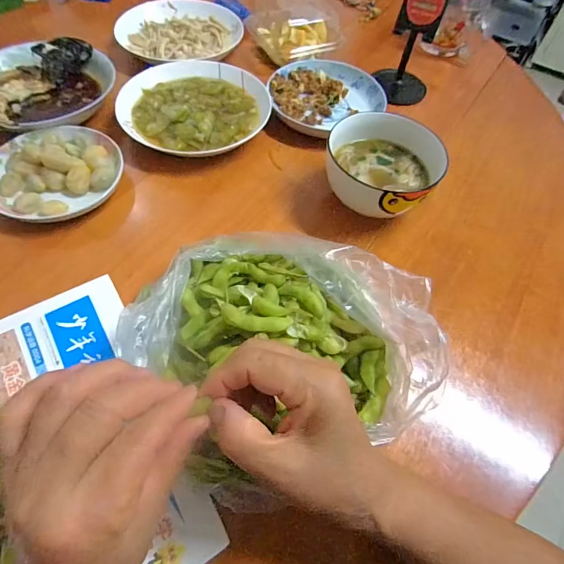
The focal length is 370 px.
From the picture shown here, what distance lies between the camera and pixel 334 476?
0.195 metres

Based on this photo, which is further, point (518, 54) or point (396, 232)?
point (518, 54)

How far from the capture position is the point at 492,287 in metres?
0.426

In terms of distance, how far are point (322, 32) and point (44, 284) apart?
0.600 meters

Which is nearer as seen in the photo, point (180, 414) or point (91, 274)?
point (180, 414)

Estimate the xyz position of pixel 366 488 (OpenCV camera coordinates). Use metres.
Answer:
(0.046, 0.113, 0.203)

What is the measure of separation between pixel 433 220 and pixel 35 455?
462 millimetres

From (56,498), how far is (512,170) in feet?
2.068

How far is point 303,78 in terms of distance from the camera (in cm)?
59.1

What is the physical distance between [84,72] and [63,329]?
1.350 ft

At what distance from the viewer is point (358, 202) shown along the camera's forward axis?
44.4 centimetres

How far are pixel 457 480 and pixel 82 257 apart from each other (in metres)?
0.429

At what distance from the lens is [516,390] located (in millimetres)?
357

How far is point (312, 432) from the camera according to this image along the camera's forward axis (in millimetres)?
198

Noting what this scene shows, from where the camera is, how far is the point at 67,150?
1.506 ft

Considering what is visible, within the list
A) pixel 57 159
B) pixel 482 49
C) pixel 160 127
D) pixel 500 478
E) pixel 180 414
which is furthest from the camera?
pixel 482 49

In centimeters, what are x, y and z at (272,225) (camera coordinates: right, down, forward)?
(-1.2, -7.0, 45.7)

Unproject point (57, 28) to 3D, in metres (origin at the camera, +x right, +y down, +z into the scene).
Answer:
(-0.472, -0.533, 0.782)

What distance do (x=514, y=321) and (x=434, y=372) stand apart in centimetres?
17.4

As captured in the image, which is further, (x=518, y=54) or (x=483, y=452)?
(x=518, y=54)

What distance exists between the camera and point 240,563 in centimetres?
27.7

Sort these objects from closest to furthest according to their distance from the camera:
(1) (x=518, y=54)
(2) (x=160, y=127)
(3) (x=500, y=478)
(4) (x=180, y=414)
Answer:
(4) (x=180, y=414)
(3) (x=500, y=478)
(2) (x=160, y=127)
(1) (x=518, y=54)

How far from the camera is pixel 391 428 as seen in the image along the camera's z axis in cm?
30.6
